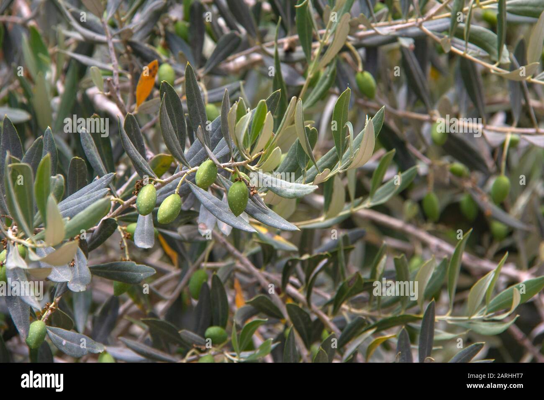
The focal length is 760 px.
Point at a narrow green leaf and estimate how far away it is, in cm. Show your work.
Location: (456, 267)
Opposite edges: (449, 308), (470, 229)
Span in the image = sqrt((470 - 449)^2 + (308 - 229)^2) = 82 px
True span: about 5.4 cm
Distance = focal length * true span / span in the image = 760 * 5.4 / 82 = 50.0 cm
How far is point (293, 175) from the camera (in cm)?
42.0
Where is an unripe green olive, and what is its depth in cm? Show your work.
Location: (237, 197)
Opposite edges: (236, 215), (239, 180)
Span in the image = sqrt((239 - 236)^2 + (215 - 180)^2) = 35 px
True span: about 1.8 cm
Distance = focal length * true span / span in the image = 760 * 1.8 / 35 = 39.1 cm
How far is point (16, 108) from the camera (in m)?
0.575
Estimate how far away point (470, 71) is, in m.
0.578
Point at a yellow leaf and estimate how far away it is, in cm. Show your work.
Location: (146, 81)
Opposite edges: (136, 108), (155, 60)
Span in the image = sqrt((155 - 136)^2 + (108 - 60)^2) = 52 px
True span: about 3.5 cm
Distance = focal length * true span / span in the image = 760 * 3.5 / 52 = 51.2 cm
